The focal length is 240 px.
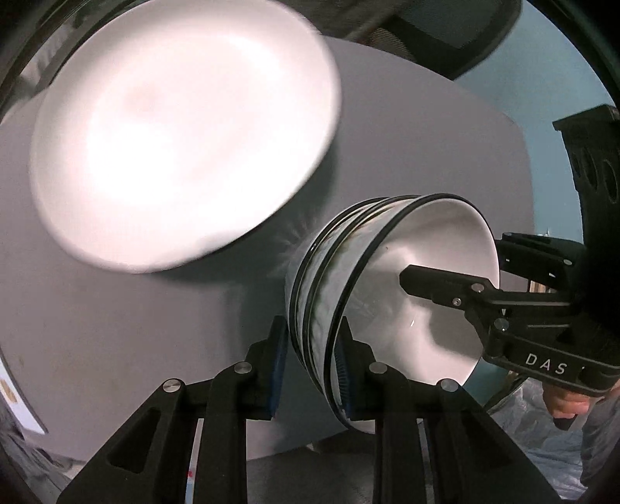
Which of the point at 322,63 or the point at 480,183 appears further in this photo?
the point at 480,183

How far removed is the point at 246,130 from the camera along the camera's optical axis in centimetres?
12.8

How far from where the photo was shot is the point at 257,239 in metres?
0.146

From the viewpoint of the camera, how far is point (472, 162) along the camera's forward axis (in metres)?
0.215

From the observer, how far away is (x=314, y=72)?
0.124 meters

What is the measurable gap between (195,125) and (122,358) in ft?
0.539

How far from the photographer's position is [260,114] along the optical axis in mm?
129

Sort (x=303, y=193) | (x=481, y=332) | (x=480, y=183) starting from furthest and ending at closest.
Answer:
(x=480, y=183) → (x=303, y=193) → (x=481, y=332)

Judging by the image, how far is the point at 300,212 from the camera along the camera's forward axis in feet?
0.501

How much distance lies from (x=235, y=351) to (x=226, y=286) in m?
0.047

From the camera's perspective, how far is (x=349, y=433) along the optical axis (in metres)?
0.199

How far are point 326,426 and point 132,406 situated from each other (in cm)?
17.5

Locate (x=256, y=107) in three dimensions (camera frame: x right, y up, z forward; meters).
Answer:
(-0.033, 0.099, 0.127)

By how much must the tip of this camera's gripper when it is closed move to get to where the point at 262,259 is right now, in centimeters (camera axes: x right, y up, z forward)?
(-2.9, 3.6, 1.8)

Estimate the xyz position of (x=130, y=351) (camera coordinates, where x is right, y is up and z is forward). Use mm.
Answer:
(-125, -62, 123)

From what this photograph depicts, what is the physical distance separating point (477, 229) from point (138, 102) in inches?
8.78

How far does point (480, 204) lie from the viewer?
0.228 m

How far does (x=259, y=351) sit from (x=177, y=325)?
8.1 centimetres

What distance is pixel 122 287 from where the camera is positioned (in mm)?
118

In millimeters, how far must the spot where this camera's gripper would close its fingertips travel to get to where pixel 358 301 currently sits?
42

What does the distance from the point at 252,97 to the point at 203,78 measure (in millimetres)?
38

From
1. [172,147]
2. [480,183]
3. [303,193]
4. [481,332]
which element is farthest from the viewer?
[480,183]

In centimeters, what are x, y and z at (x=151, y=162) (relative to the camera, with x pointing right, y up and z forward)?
(-9.2, 5.8, 10.8)

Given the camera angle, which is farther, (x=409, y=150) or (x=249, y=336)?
(x=409, y=150)

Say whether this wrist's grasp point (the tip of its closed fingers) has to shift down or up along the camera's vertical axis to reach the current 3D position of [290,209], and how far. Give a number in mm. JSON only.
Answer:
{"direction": "up", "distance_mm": 68}

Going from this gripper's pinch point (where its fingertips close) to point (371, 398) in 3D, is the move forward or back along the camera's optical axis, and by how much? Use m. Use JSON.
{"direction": "back", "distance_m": 0.066}

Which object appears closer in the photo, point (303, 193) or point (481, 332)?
point (481, 332)
